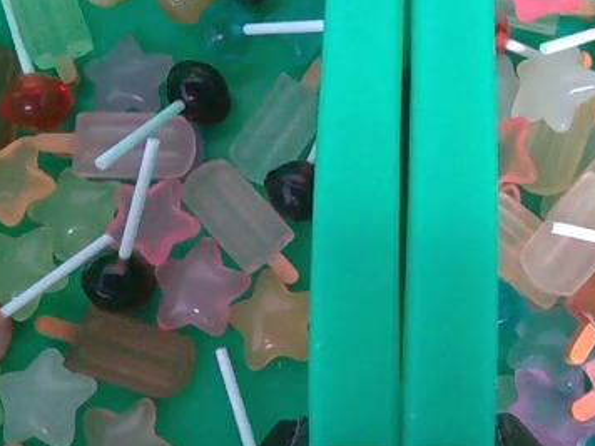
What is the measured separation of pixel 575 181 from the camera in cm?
13.7

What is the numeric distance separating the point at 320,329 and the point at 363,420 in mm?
11

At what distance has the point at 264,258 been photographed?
15.0cm

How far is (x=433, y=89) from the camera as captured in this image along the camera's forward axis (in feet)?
0.252

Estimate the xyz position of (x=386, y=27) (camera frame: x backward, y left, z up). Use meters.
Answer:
(-0.081, -0.011, 0.024)

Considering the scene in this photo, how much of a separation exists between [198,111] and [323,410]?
97 mm

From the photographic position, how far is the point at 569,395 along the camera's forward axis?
0.129 meters

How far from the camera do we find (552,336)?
0.132 m

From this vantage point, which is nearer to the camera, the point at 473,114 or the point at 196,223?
the point at 473,114

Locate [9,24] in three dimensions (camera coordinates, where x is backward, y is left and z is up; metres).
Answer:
(-0.170, 0.070, 0.049)

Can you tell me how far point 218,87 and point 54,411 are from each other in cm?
8.0

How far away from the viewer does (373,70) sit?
0.261ft

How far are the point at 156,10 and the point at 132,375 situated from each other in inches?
3.44

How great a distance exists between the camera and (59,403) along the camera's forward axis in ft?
0.493

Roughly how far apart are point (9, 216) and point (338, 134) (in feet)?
0.344

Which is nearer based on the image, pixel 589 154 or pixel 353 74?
pixel 353 74

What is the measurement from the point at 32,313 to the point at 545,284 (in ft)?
0.371

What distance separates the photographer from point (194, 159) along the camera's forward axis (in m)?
0.155

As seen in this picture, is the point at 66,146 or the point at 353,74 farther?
the point at 66,146

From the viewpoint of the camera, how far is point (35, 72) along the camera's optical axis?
163mm

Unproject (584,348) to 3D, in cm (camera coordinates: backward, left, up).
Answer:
(-13.0, -5.9, -2.6)
